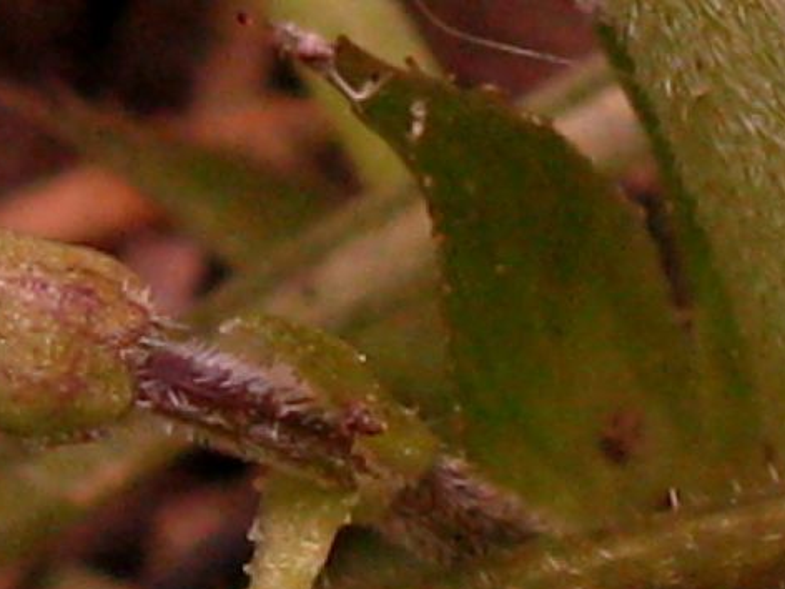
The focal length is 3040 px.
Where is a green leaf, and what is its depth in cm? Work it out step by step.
Position in the image: (551, 306)
Edges: (346, 45), (664, 504)
Apparent span = sqrt((664 - 346)^2 + (504 - 45)^2) = 558 px
Actual span ≈ 1.2 cm
Distance from the camera = focal length * actual span / apparent span = 3040 * 1.2 / 558 = 6.5 cm
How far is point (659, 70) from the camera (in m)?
0.063
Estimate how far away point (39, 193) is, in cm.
9.9
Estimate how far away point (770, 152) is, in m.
0.064
